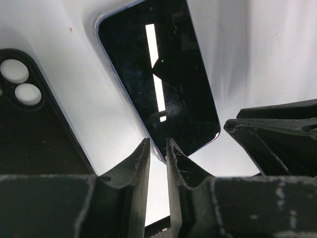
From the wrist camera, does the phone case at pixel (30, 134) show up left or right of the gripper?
left
